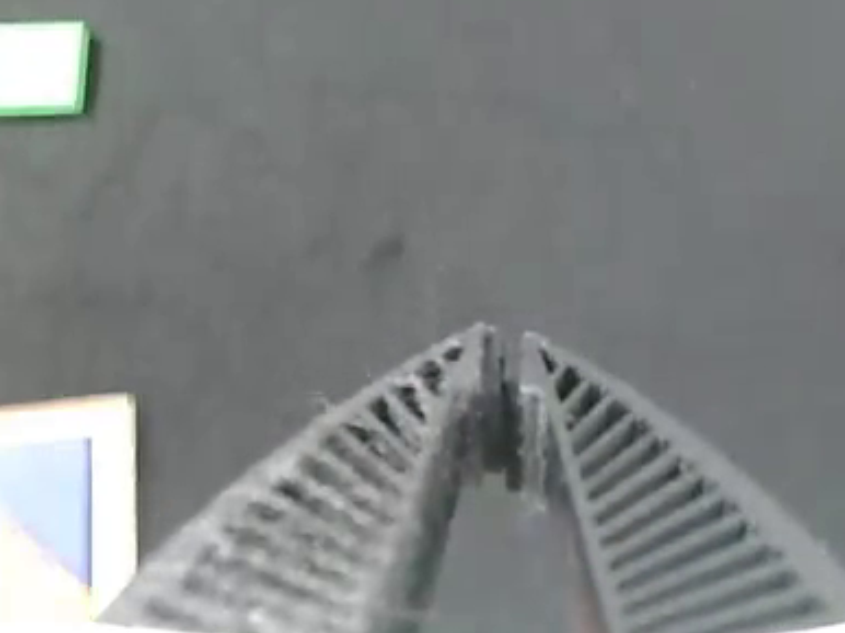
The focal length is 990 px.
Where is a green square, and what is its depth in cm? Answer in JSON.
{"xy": [36, 68], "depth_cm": 36.5}
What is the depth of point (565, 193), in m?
0.37
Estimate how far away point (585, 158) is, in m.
0.38
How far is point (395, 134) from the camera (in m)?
0.37
